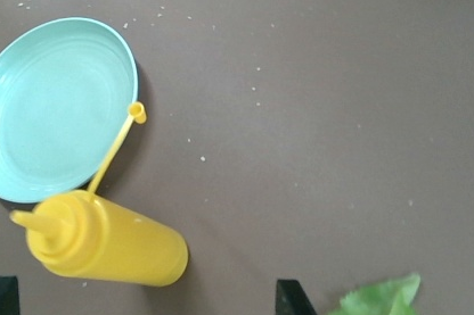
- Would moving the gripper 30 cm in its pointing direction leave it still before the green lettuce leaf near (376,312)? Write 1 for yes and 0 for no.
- 0
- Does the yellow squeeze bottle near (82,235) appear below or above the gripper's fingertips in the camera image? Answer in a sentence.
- The yellow squeeze bottle near (82,235) appears above the gripper's fingertips in the camera image.
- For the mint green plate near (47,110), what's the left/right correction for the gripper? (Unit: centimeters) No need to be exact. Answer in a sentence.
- The left/right gap between the gripper fingers and the mint green plate near (47,110) measures 12 cm left.
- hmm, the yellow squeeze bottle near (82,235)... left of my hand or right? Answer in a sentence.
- The lateral correction needed for the yellow squeeze bottle near (82,235) is to the left.
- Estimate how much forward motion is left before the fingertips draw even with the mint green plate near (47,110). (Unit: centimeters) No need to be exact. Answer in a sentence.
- The mint green plate near (47,110) lies ahead of the gripper tips, along the gripper axis, by 30 cm.
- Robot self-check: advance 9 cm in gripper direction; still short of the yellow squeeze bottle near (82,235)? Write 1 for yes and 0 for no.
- 0
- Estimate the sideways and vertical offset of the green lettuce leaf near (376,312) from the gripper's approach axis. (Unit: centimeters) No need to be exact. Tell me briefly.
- Go 14 cm right and 8 cm down.
